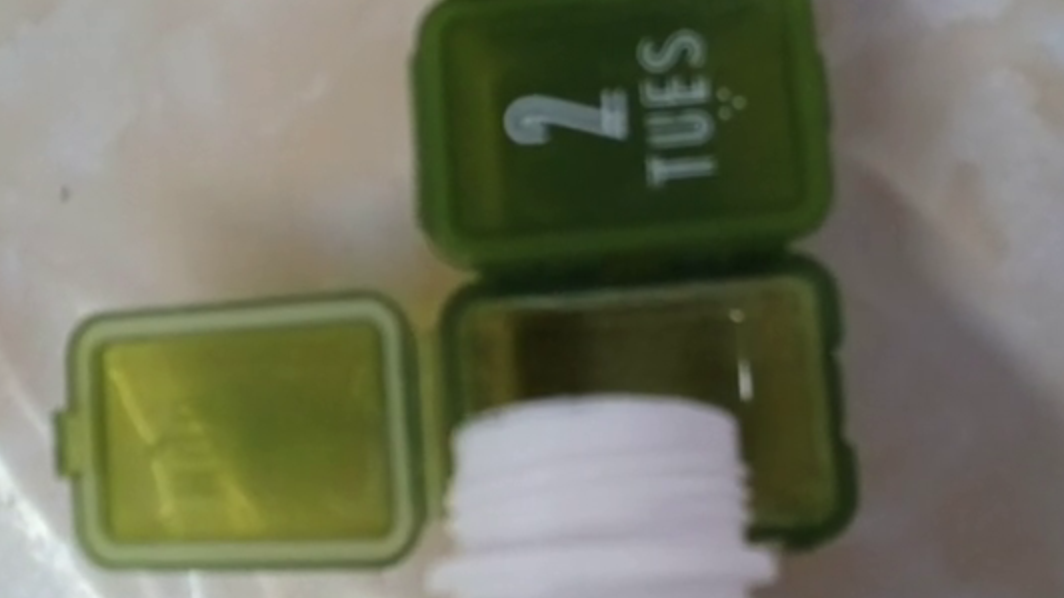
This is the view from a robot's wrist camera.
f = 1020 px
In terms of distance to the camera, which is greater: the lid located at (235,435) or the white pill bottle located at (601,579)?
The lid.

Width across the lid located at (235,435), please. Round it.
3 centimeters.

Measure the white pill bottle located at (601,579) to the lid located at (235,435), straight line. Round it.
5 centimeters.

